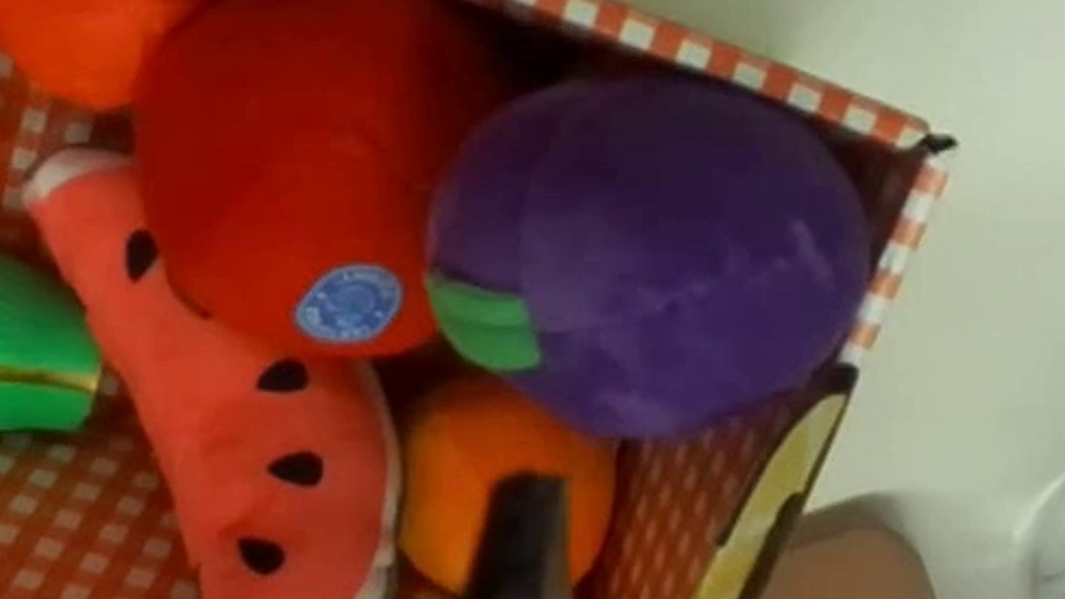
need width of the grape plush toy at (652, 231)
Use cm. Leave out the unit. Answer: 8.0
